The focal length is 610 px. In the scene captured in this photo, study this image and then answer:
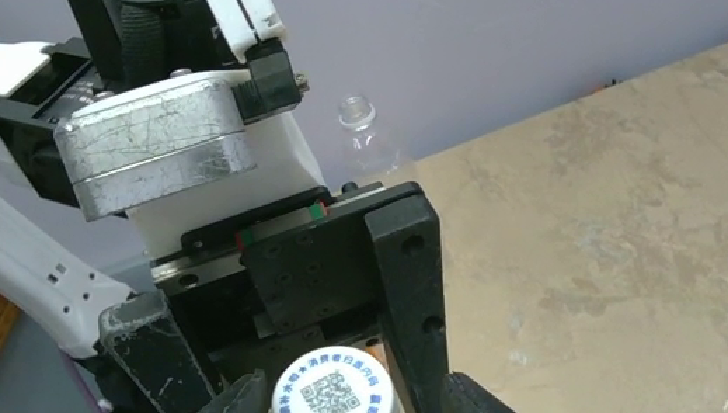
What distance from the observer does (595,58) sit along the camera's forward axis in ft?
2.515

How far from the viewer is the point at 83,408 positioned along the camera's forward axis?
2.175 feet

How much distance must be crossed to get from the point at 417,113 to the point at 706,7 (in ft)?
1.217

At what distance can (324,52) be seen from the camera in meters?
0.715

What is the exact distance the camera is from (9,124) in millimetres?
285

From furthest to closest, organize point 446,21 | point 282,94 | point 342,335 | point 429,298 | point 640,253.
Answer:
point 446,21, point 640,253, point 342,335, point 429,298, point 282,94

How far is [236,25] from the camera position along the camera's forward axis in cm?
15.3

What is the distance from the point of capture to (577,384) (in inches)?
19.54

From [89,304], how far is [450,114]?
19.20 inches

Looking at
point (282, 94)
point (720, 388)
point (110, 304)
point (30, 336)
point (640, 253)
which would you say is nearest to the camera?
point (282, 94)

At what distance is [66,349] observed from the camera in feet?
1.638

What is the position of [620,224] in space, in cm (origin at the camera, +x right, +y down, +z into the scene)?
(25.4, 1.8, 60.0)

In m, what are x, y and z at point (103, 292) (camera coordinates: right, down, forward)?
(-0.218, 0.072, 0.504)

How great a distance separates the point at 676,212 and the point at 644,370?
0.180 metres

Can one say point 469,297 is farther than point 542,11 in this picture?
No

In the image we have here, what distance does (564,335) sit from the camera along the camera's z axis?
534mm

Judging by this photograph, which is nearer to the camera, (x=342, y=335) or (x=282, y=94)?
(x=282, y=94)

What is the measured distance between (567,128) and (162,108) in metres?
0.662

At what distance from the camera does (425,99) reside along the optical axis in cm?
76.9

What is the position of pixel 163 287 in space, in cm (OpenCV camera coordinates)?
(-6.4, 2.6, 19.3)

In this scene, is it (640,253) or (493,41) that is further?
(493,41)

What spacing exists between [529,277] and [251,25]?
1.607 ft

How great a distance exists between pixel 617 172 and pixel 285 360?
0.527 metres
